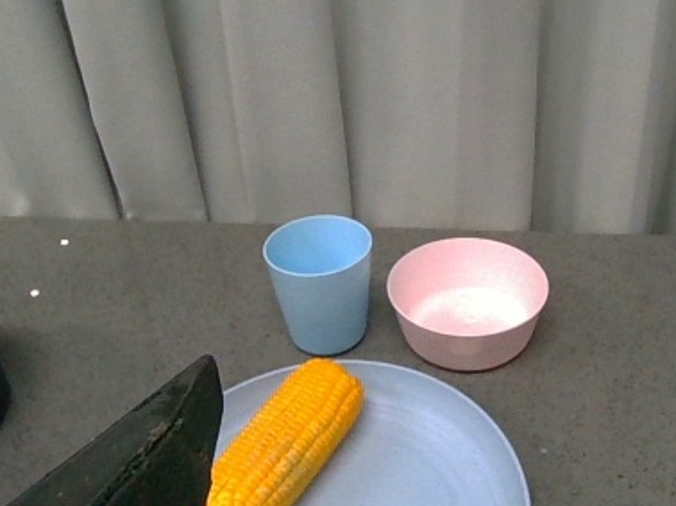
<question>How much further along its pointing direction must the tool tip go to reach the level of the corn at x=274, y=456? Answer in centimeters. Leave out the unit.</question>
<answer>19.0</answer>
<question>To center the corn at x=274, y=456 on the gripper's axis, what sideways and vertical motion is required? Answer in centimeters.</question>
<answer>left by 9.8 / down by 23.6</answer>
